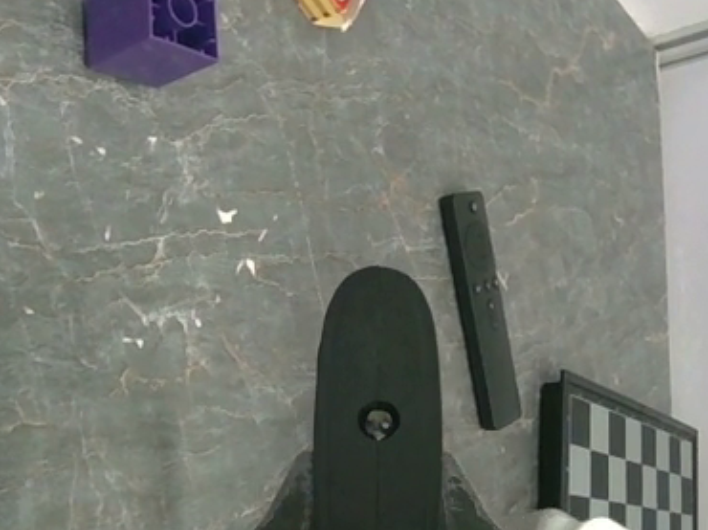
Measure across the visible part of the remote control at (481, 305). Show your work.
Actual span ≈ 14.9 cm
Opposite edges: (461, 194), (503, 428)
Span in the image = sqrt((503 - 461)^2 + (428 - 194)^2) = 238 px
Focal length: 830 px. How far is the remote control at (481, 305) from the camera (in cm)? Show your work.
Distance = focal length * actual span / span in the image = 830 * 14.9 / 238 = 52.0 cm
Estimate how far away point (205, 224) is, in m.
0.357
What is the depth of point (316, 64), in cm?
42.4
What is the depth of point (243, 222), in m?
0.374
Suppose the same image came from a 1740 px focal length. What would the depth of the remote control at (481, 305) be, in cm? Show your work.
Distance = focal length * actual span / span in the image = 1740 * 14.9 / 238 = 108.9 cm
